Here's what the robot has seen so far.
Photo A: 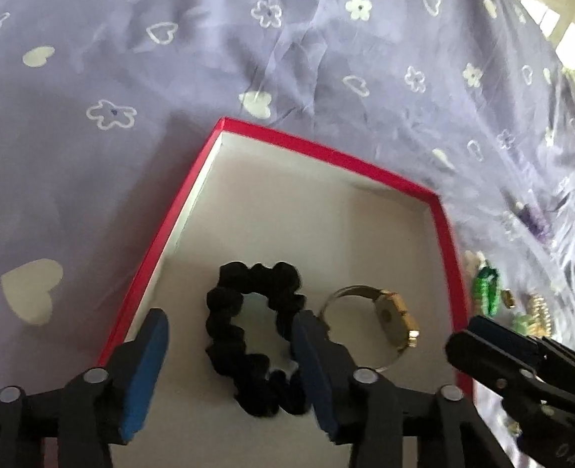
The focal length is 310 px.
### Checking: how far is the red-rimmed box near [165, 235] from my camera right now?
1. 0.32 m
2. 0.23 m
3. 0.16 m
3

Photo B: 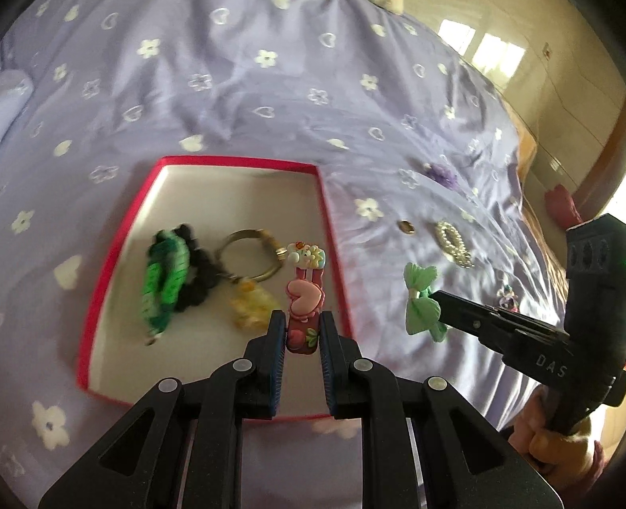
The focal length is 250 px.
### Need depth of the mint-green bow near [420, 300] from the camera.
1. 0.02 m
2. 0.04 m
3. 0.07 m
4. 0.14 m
4

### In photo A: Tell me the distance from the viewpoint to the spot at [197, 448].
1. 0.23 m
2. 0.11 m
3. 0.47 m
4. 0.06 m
2

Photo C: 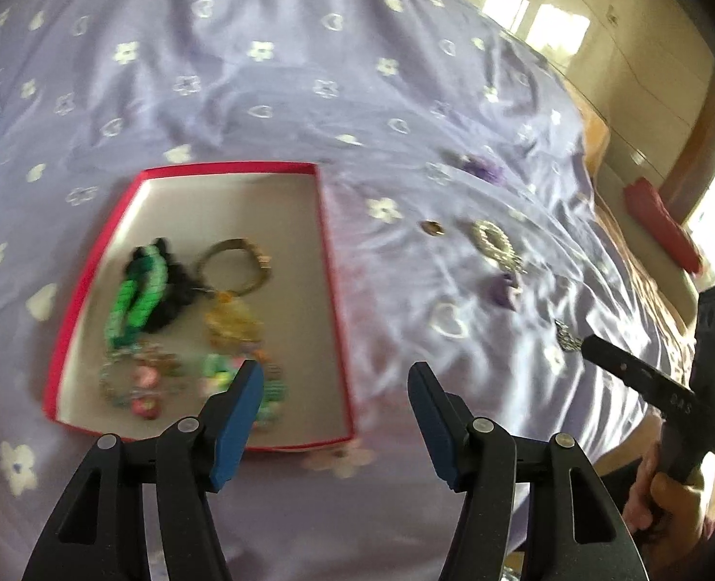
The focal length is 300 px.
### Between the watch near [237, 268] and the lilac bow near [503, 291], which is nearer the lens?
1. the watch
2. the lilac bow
1

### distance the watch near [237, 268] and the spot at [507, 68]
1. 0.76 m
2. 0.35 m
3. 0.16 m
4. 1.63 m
1

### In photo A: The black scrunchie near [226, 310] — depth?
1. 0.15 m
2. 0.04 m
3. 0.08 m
1

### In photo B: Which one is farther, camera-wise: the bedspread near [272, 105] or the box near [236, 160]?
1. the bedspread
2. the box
1

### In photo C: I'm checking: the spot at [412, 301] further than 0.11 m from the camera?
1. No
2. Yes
2

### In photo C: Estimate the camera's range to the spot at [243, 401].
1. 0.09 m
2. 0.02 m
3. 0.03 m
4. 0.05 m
1

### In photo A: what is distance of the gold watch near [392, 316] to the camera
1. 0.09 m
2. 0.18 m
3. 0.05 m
2

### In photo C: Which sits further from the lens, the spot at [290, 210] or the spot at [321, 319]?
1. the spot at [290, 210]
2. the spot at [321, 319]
1

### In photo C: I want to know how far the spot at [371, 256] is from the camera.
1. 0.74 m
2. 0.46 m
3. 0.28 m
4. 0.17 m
3

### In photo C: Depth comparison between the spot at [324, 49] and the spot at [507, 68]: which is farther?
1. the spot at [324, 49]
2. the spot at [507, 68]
2

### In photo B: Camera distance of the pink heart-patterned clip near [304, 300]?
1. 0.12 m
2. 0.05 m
1

